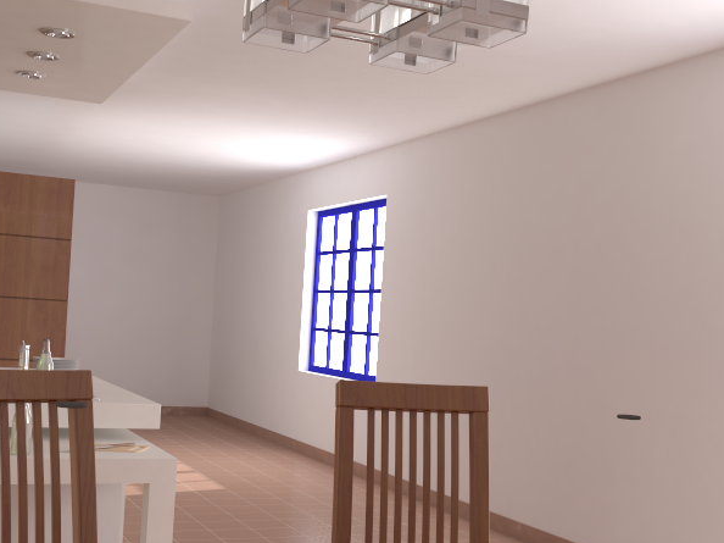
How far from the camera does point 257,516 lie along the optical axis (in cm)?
633

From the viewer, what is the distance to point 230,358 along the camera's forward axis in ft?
38.2

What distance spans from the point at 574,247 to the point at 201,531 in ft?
8.29

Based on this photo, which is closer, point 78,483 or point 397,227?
point 78,483

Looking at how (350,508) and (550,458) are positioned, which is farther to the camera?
(550,458)

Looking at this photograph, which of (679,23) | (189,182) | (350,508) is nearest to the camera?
(350,508)

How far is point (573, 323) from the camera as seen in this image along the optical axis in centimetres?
572

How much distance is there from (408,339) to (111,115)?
258 centimetres

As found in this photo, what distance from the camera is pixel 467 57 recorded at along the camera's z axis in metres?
5.32

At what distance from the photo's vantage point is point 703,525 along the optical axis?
4658 millimetres

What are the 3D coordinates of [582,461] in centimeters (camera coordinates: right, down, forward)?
(115, 99, 555)

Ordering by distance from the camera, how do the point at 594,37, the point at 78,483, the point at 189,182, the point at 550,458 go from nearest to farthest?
the point at 78,483, the point at 594,37, the point at 550,458, the point at 189,182

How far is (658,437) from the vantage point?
4992mm

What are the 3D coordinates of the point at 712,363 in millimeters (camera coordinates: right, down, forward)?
(1550, 403, 4700)

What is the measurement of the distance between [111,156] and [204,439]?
2.68 metres

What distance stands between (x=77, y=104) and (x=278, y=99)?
1.51 m

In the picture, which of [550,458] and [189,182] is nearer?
[550,458]

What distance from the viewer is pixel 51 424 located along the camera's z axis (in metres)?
2.01

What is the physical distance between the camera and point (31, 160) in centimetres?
1037

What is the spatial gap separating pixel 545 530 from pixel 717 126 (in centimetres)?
237

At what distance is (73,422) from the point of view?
2042 millimetres

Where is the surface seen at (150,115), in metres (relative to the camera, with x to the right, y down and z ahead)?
(-1.44, -1.06, 7.52)

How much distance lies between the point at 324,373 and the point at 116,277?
12.1ft
